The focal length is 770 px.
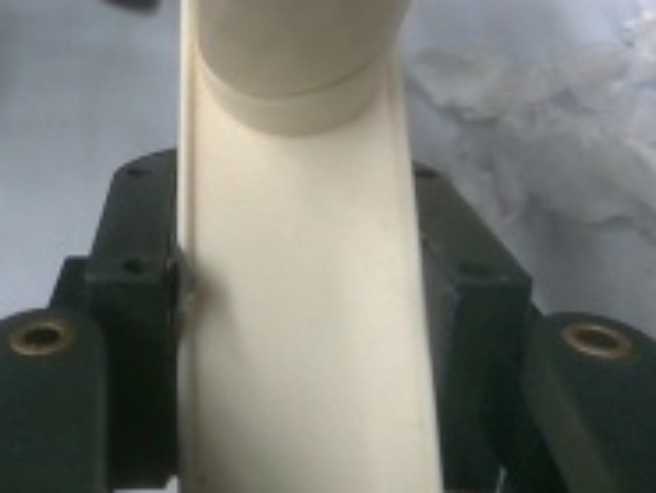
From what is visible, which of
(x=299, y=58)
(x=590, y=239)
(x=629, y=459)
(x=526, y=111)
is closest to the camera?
(x=629, y=459)

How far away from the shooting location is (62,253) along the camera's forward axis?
0.824 feet

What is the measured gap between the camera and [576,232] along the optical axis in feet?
0.774

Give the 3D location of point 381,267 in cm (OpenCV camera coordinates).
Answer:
(0.6, 0.2, 9.0)

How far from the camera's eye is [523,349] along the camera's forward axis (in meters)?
0.081

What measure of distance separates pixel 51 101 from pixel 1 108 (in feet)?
0.071

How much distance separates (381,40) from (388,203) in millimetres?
19

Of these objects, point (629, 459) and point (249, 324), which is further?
point (249, 324)

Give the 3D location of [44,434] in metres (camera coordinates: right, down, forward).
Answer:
(-0.022, 0.015, 0.058)

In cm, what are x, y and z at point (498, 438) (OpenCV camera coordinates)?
(1.7, 1.9, 8.5)

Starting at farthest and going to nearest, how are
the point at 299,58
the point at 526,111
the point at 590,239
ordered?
the point at 526,111 > the point at 590,239 > the point at 299,58

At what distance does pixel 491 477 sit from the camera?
0.088m

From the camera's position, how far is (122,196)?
9.3 centimetres

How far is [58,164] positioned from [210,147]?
0.195 m

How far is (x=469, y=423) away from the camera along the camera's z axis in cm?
8.7

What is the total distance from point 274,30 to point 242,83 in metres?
0.013

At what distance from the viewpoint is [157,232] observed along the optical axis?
0.085 metres

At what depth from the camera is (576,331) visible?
79mm

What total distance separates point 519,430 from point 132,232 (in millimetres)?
45

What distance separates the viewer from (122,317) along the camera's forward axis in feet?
0.253

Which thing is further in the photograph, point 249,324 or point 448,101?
point 448,101

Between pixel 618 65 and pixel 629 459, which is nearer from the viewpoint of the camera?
pixel 629 459

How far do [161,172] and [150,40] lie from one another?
0.676 feet
